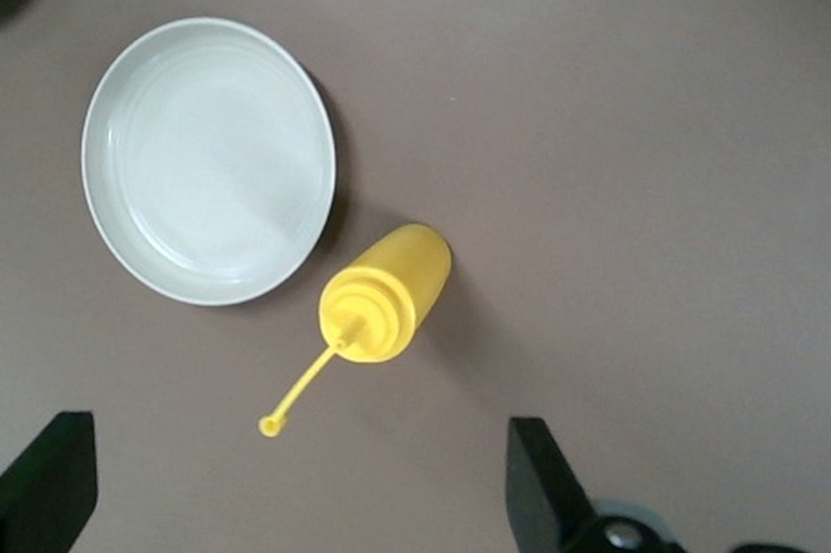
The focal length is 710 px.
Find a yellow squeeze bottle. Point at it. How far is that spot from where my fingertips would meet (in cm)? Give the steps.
Where the fingertips would meet: at (307, 432), depth ≈ 16.4 cm
Yellow squeeze bottle: at (386, 293), depth ≈ 32.7 cm
Forward = object depth − fingertip depth = 32.7 − 16.4 = 16.3 cm
Right of the fingertips ≈ 2.6 cm
Down from the fingertips ≈ -0.5 cm
Distance = √(forward² + right² + down²) = √(16.3² + 2.6² + (-0.5)²) = 16.5 cm
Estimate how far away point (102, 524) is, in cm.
56.4
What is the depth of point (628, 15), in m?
0.420
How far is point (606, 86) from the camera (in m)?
0.426
